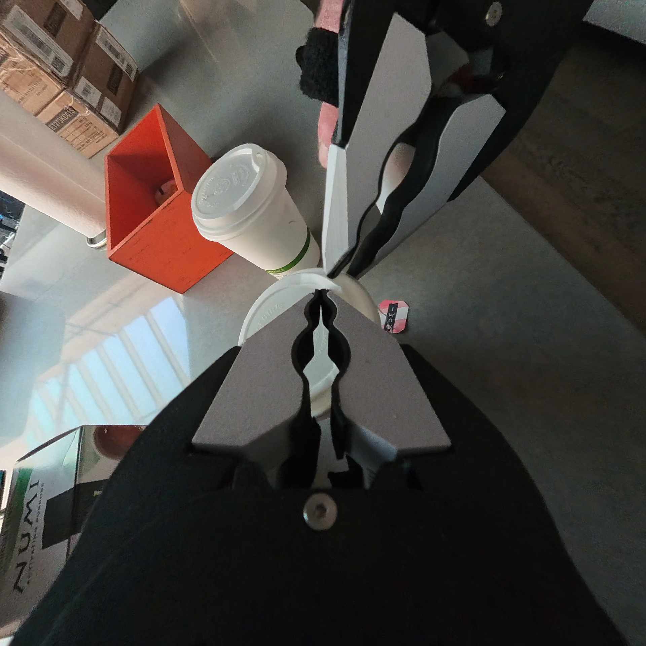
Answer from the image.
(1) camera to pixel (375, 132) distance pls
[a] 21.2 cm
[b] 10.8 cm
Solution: [b]
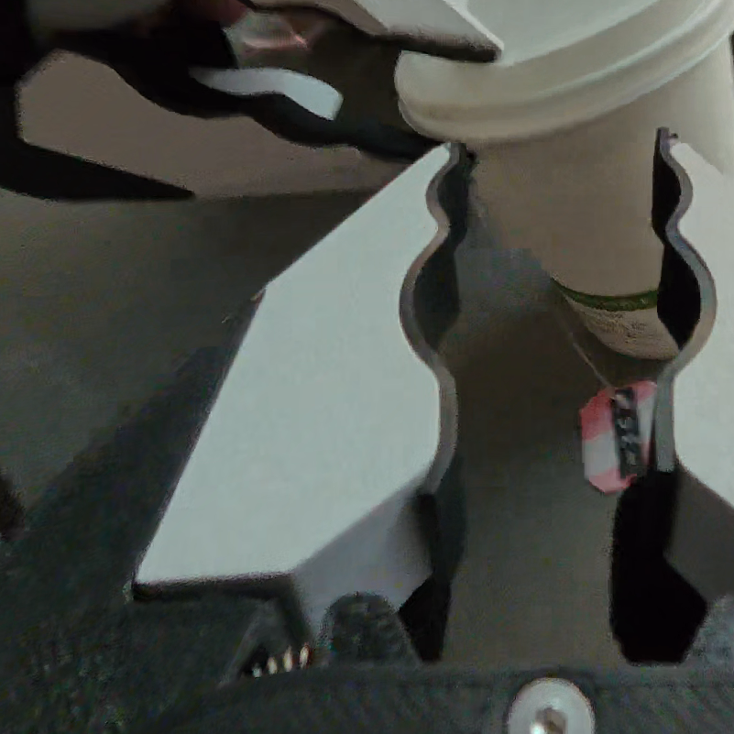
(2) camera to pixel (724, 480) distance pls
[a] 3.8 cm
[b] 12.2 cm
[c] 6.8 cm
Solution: [c]
